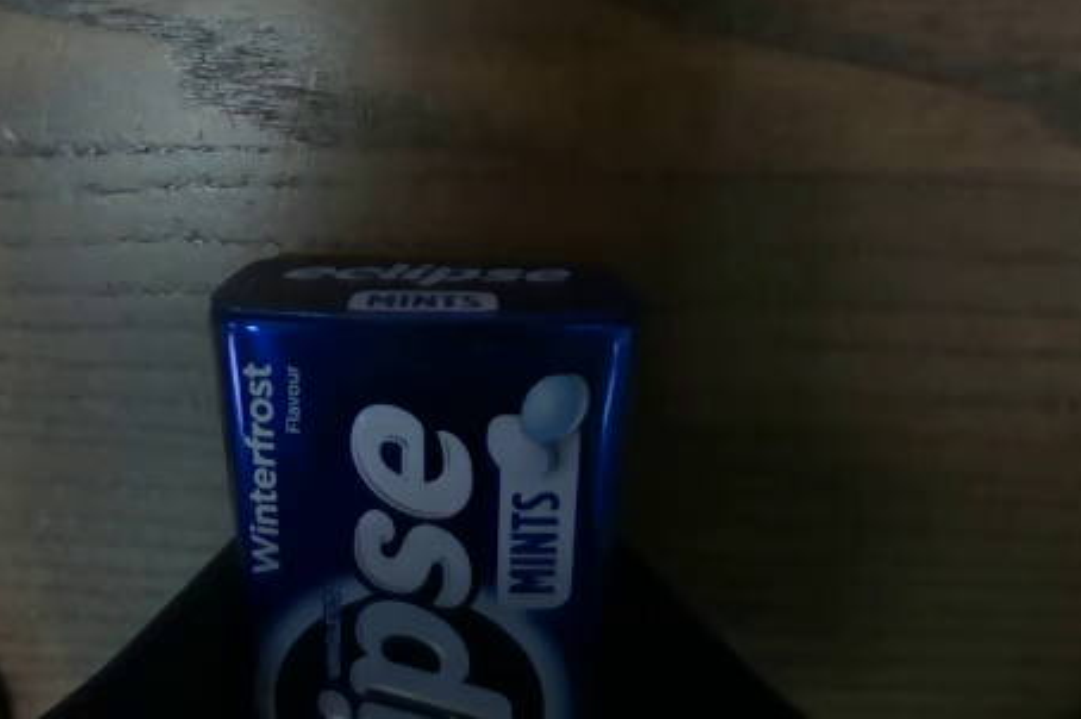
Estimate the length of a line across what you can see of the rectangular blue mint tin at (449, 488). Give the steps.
Real size ≈ 3.4 cm
Endpoints: (232, 488), (617, 488)
Size in pixels = 617 − 232 = 385 px
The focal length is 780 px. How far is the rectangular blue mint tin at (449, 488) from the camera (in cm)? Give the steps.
Depth = focal length × real size ÷ size in pixels = 780 × 3.4 ÷ 385 = 6.9 cm
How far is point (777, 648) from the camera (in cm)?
10.0
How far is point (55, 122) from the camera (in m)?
0.087
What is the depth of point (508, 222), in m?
0.088
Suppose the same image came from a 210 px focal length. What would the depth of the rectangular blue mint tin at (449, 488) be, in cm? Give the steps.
Depth = focal length × real size ÷ size in pixels = 210 × 3.4 ÷ 385 = 1.9 cm
